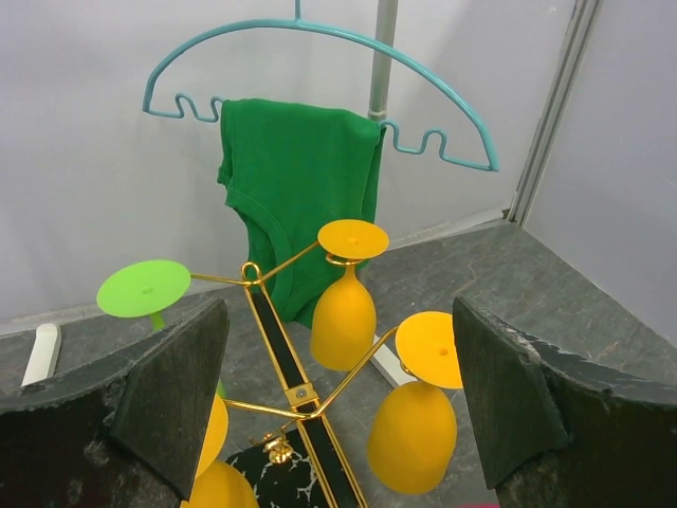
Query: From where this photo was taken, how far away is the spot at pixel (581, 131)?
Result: Roughly 82.3 cm.
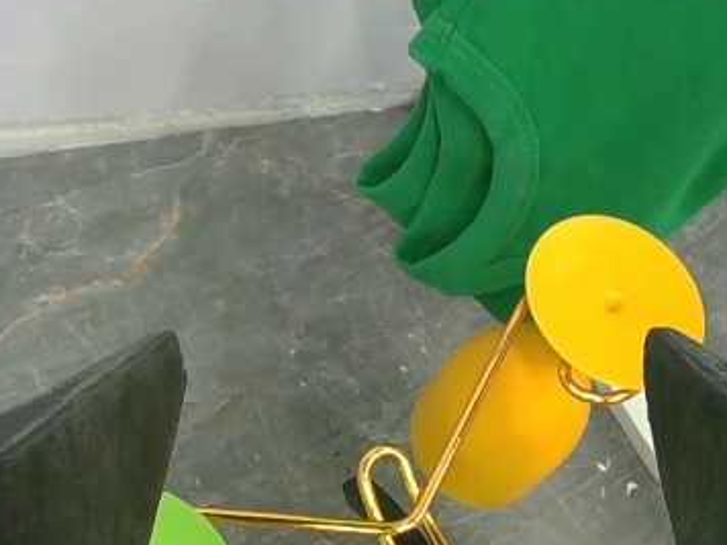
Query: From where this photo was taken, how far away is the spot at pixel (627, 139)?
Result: Roughly 34.3 cm.
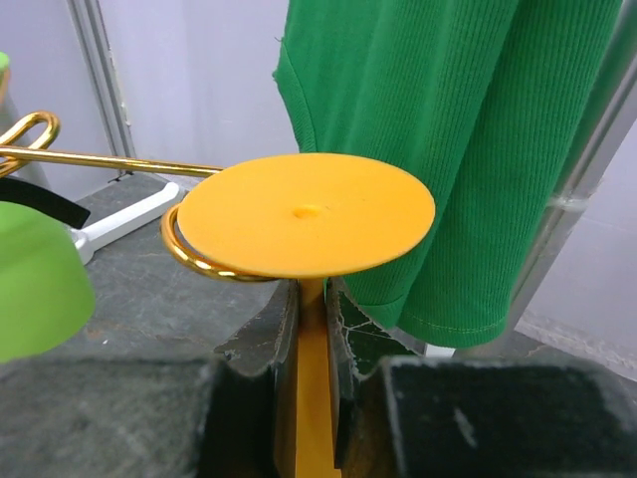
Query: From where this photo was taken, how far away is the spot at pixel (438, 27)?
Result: Roughly 10.9 cm.
